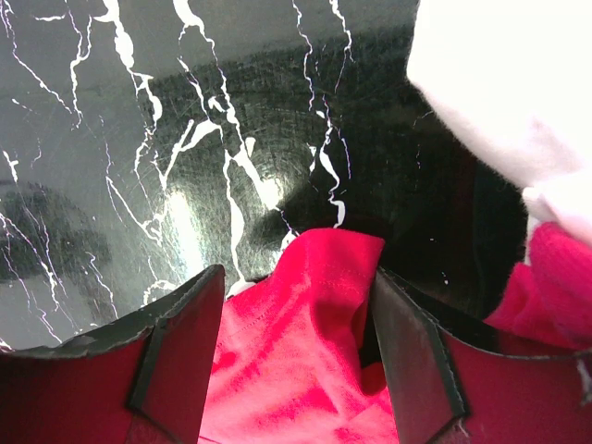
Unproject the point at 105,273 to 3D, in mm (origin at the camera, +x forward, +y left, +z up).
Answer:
(201, 108, -26)

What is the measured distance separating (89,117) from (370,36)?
0.130 metres

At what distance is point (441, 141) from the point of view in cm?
12.6

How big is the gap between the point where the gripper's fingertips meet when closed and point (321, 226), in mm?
22

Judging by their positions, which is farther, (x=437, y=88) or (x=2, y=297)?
(x=2, y=297)

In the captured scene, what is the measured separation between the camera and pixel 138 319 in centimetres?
9.0

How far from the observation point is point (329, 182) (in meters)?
0.144

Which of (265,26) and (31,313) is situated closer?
(265,26)

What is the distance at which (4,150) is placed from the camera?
189 mm

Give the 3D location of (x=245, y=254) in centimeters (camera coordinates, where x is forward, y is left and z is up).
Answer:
(16.8, 2.5, -1.3)

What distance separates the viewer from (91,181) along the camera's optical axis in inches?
7.07

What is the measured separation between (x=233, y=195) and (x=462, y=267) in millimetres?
99

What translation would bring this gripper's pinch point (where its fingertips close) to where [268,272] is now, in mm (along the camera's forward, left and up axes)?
(19, 13, -2)

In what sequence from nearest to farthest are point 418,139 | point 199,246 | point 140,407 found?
point 140,407, point 418,139, point 199,246

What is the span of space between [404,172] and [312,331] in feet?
0.232

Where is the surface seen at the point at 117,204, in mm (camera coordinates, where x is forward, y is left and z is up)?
(180, 91, 11)

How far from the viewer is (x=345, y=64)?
126mm

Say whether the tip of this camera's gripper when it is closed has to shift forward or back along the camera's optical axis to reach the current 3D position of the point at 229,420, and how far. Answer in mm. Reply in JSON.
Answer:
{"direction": "forward", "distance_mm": 42}

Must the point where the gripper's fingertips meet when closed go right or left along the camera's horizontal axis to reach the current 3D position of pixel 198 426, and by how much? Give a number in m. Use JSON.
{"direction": "left", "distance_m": 0.030}

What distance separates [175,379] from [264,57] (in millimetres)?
111

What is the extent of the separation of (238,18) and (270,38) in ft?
0.047

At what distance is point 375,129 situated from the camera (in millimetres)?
131

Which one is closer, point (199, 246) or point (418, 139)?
point (418, 139)

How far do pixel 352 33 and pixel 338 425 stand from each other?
0.159 meters

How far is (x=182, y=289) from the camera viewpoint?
11.5 cm

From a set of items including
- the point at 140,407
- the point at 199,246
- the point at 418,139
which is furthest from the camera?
the point at 199,246

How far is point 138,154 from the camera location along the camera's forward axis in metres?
0.166
